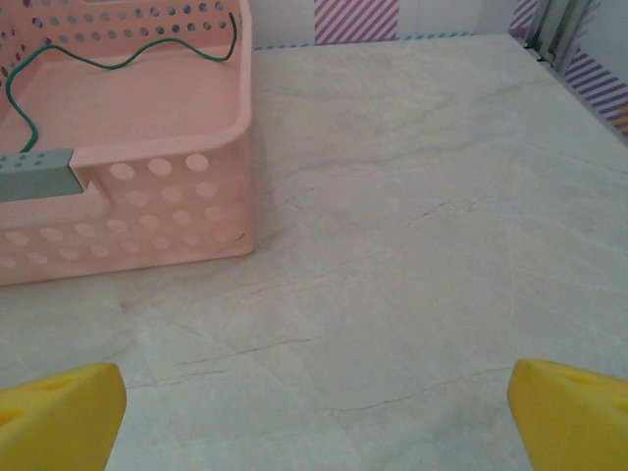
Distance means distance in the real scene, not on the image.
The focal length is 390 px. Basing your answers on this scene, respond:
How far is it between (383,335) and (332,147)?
14.5 cm

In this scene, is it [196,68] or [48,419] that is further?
[196,68]

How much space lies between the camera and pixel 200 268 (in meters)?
0.206

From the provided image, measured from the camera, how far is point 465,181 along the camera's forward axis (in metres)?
0.245

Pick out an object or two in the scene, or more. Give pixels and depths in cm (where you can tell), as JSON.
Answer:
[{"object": "pink basket", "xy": [167, 211], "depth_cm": 16.8}, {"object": "green cable", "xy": [115, 67]}]

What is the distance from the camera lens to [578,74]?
39.4 cm

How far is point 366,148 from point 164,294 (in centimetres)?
16.4

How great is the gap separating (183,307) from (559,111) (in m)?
0.306

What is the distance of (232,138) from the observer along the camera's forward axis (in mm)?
141

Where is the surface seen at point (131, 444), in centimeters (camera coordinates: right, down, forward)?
(-7.0, 8.2, 15.0)

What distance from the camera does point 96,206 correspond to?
0.158 m

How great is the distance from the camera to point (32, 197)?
141mm

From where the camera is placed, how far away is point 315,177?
252mm

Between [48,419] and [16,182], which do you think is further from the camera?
[16,182]

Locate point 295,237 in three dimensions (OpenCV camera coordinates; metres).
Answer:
(-0.008, 0.001, 0.218)

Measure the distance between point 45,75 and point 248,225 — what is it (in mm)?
300

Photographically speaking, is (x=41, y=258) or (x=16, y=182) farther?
(x=41, y=258)

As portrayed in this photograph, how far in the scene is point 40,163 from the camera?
0.134m
